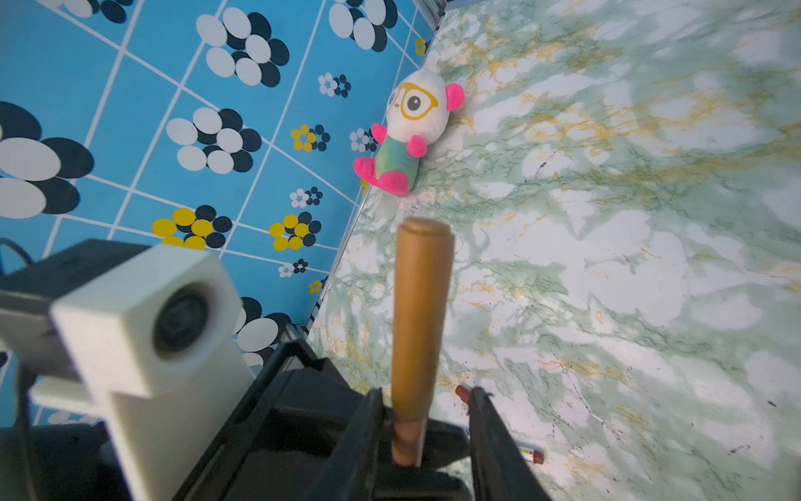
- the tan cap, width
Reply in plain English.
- That'd be about 1.3 cm.
